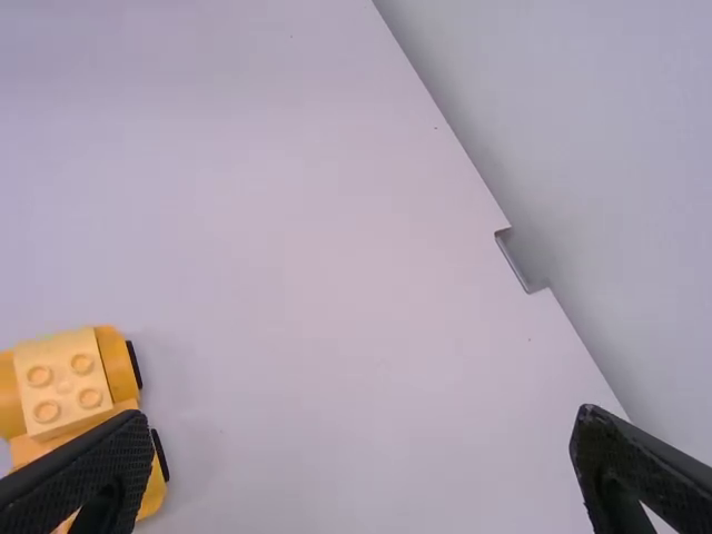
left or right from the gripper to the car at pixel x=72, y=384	left
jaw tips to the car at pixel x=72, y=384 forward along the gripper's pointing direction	8 cm
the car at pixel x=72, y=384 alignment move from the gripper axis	left 13 cm and down 6 cm
